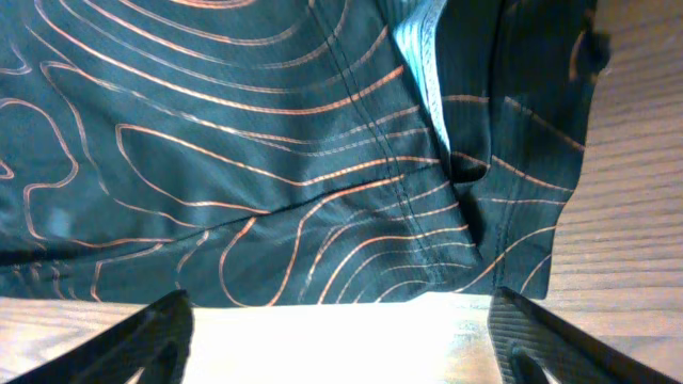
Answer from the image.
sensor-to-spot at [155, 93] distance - 12.9 cm
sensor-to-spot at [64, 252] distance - 20.8 cm
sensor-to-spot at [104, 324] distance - 25.4 cm
